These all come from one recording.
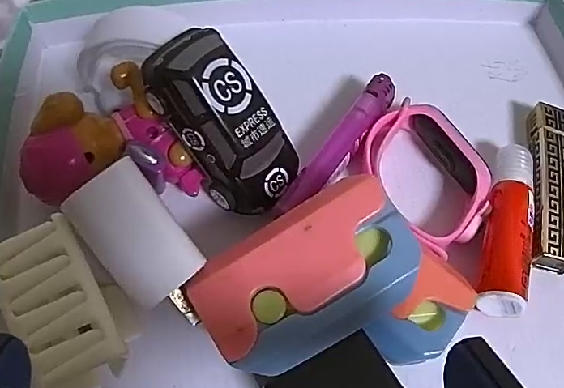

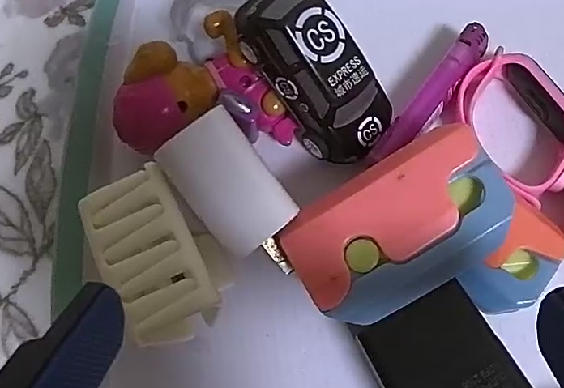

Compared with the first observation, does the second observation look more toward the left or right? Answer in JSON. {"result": "left"}
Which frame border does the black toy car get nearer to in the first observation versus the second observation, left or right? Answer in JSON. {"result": "left"}
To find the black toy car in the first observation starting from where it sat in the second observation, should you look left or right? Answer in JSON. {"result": "left"}
